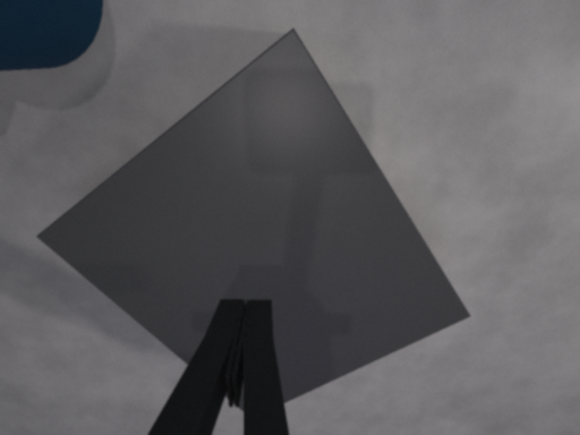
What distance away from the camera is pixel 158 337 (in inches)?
8.66

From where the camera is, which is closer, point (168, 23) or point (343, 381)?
point (168, 23)

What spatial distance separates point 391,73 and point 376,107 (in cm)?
2.0

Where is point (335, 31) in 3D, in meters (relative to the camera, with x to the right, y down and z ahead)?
(0.025, -0.103, 0.186)

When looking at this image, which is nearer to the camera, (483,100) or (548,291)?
(483,100)

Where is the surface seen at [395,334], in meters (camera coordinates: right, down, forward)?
(0.069, 0.076, 0.218)

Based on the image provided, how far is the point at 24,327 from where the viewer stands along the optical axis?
0.28 m

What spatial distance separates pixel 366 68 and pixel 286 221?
100mm

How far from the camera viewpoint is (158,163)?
16.9 cm

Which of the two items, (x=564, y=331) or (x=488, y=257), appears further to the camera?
(x=564, y=331)

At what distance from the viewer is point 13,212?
0.771 feet

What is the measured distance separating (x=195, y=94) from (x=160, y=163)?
5.7 centimetres

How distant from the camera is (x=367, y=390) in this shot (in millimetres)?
314

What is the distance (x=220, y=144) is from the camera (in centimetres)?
16.5

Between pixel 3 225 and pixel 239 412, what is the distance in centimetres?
25.7

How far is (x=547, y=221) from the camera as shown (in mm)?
237

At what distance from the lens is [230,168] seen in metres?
0.17
